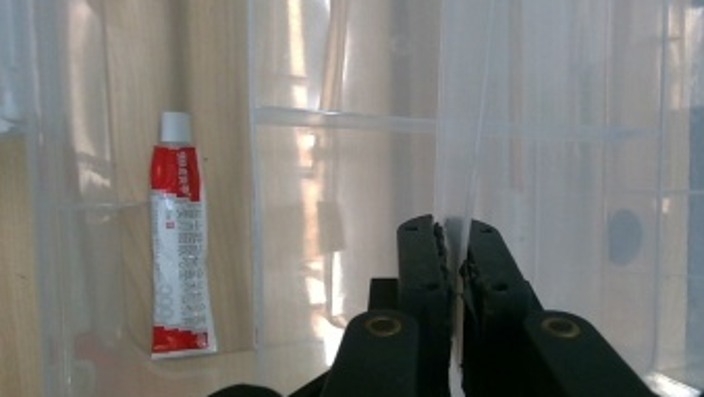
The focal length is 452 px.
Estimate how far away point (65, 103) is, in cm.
21.1
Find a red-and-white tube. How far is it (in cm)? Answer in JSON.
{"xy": [181, 252], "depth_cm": 22.5}
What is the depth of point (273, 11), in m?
0.233
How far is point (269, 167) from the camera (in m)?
0.241
